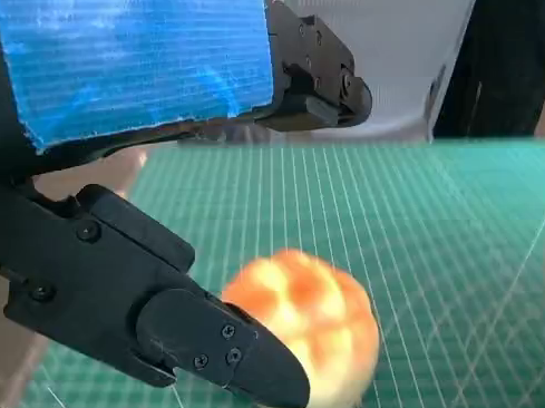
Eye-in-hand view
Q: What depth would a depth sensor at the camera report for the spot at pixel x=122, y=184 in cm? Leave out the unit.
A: 36.5
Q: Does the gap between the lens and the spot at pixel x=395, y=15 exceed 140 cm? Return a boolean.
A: false
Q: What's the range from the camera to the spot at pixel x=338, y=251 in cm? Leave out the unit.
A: 28.9
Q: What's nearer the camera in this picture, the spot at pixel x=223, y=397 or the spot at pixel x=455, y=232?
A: spot at pixel x=223, y=397
